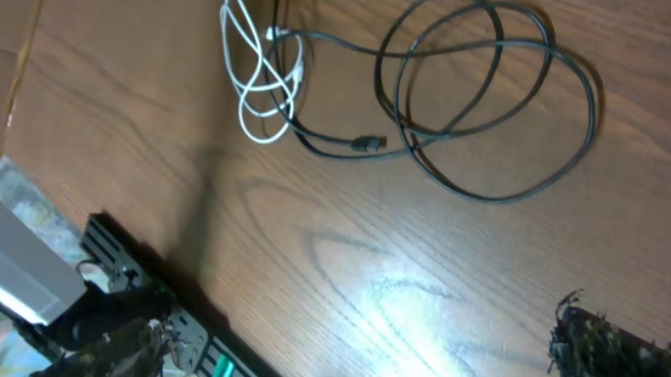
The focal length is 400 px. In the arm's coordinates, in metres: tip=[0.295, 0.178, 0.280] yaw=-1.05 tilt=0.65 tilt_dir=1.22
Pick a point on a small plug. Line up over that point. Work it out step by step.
Small plug: pixel (365, 142)
Spot straight below the gripper: (489, 263)
Gap right in the picture: about -0.119 m
Gap up in the picture: about 0.119 m
Picture right, in the arm's axes = (cos(yaw), sin(yaw)) = (cos(-1.05), sin(-1.05)) = (0.498, -0.867)
Picture up, in the arm's axes = (-sin(yaw), cos(yaw)) = (0.867, 0.498)
Move = gap right * picture right + gap up * picture up = -0.119 * (0.498, -0.867) + 0.119 * (0.867, 0.498) = (0.044, 0.162) m
Target = tip + move = (0.295, 0.178) + (0.044, 0.162) = (0.339, 0.340) m
Distance to move = sqrt(0.044^2 + 0.162^2) = 0.168 m
Lined up already (within 0.02 m)? 0.168 >= 0.02, so no
